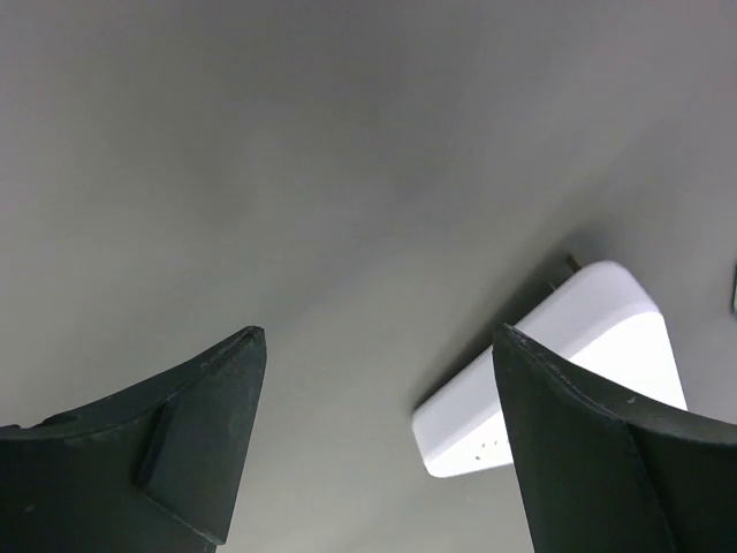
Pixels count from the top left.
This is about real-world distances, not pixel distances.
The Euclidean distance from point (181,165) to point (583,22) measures 15.1 centimetres.
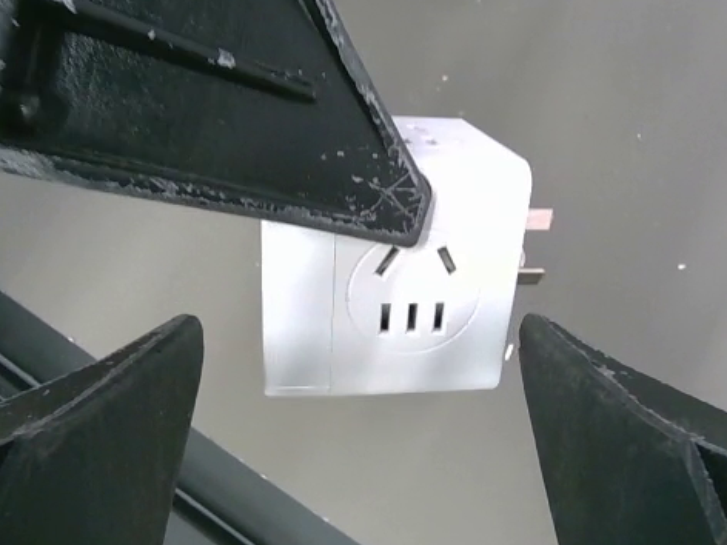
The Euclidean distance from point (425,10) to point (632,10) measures 10.5 centimetres.
